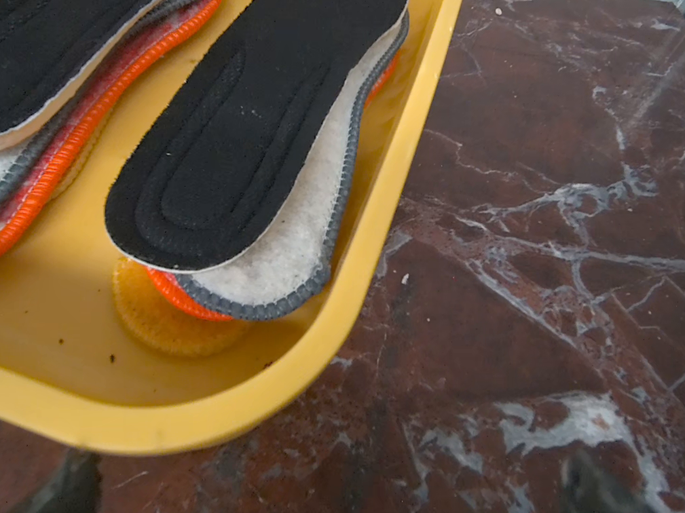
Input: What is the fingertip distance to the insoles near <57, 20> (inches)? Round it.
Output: roughly 9 in
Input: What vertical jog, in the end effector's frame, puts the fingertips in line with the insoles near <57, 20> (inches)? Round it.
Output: up by 3 in
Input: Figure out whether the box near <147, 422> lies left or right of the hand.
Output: left
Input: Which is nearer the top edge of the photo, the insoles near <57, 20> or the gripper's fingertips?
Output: the insoles near <57, 20>
